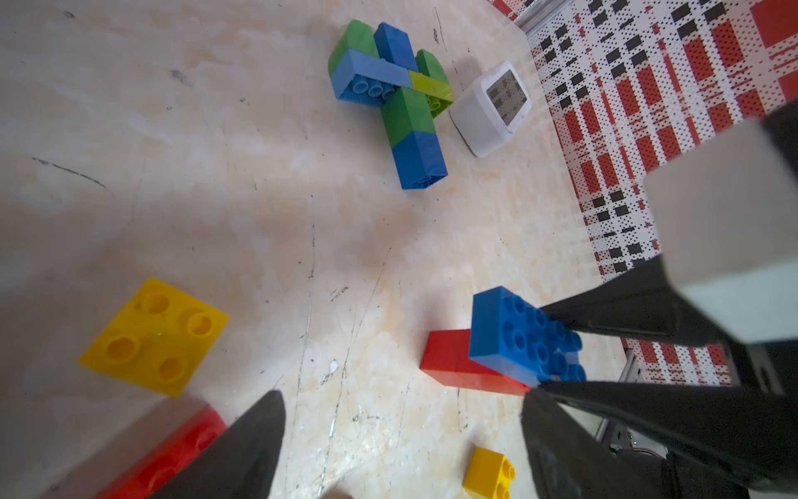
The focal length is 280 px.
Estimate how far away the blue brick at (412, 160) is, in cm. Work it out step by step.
Actual size ≈ 4.2 cm
Opposite edges: (396, 165), (442, 153)
Apparent size = √((442 - 396)² + (165 - 153)²) = 48 px
Depth = focal length · actual size / apparent size = 280 · 4.2 / 48 = 24.5 cm
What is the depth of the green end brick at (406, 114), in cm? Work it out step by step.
Actual size ≈ 4.3 cm
Opposite edges: (383, 121), (429, 108)
Apparent size = √((429 - 383)² + (121 - 108)²) = 48 px
Depth = focal length · actual size / apparent size = 280 · 4.3 / 48 = 25.1 cm
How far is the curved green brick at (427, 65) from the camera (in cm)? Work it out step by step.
Actual size ≈ 3.3 cm
Opposite edges: (418, 51), (438, 80)
Apparent size = √((438 - 418)² + (80 - 51)²) = 35 px
Depth = focal length · actual size / apparent size = 280 · 3.3 / 35 = 26.4 cm
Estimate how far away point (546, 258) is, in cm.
43.2
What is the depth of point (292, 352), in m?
0.168
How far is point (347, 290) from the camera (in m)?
0.200
